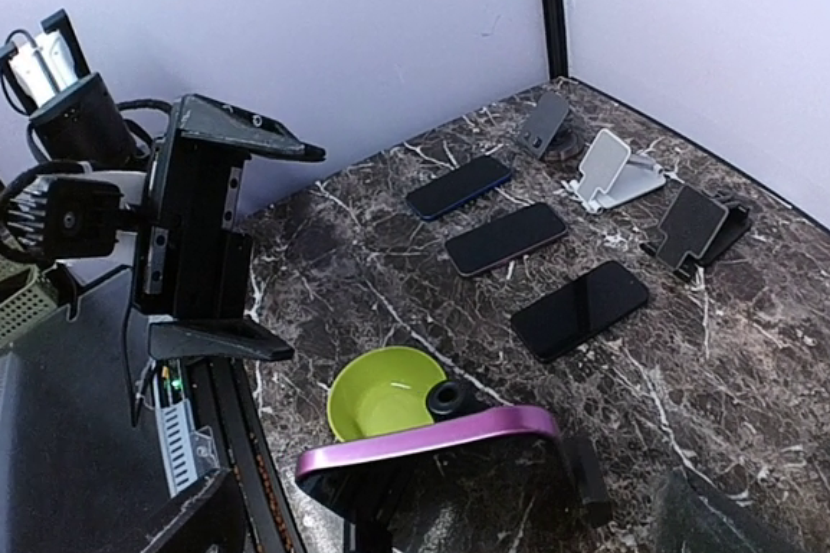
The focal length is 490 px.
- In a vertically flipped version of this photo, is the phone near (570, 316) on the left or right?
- Right.
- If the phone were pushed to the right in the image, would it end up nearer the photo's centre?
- No.
